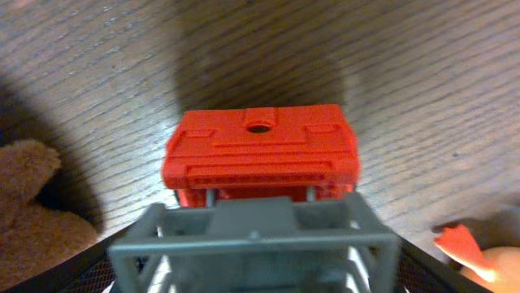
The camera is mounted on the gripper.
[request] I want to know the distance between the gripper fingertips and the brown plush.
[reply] 9.0 cm
